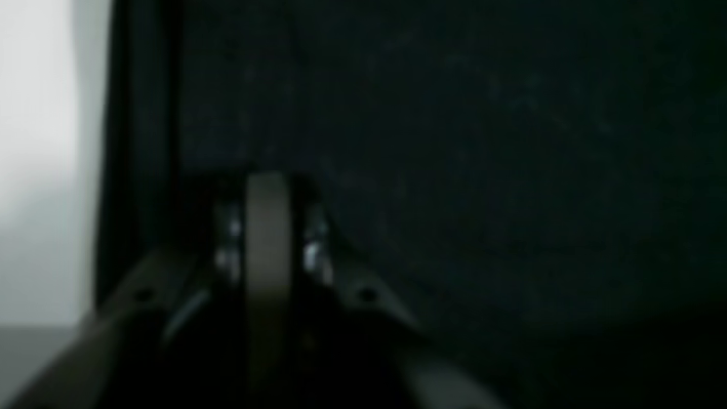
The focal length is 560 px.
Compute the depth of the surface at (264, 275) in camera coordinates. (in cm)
10.0 centimetres from the camera.

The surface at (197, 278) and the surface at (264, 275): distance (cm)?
roughly 1.4 centimetres

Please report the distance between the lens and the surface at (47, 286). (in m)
Close to 0.106 metres.

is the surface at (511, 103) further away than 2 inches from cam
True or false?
true

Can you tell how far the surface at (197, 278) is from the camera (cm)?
9.0 centimetres or so.

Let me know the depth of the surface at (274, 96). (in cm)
Looks like 12.0 centimetres.

